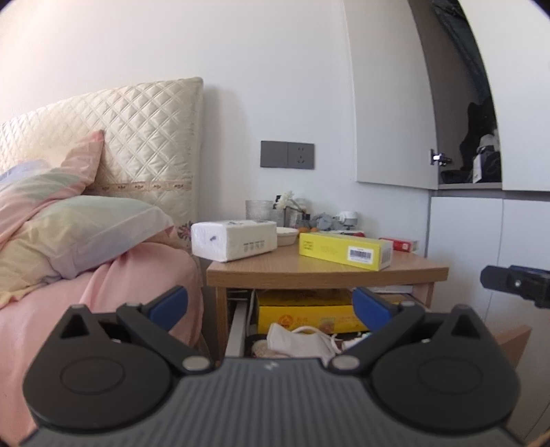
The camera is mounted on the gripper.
**Question:** For this photo, is the surface at (x=292, y=269) or the surface at (x=341, y=95) closer to the camera? Return JSON.
**Answer:** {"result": "surface at (x=292, y=269)"}

**Question:** Give me the range from the camera to the surface at (x=231, y=106). Give it in mm. Return JSON.
**Answer:** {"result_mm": 755}

**Question:** Which sits in front relative to the camera, the surface at (x=238, y=30) or the surface at (x=296, y=256)? Return JSON.
**Answer:** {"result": "surface at (x=296, y=256)"}

**Question:** Give me the depth of the surface at (x=219, y=146). Give it in mm. Return JSON.
**Answer:** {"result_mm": 769}

**Question:** Estimate the distance from the camera to the surface at (x=299, y=200). Give it in mm. Return JSON.
**Answer:** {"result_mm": 767}

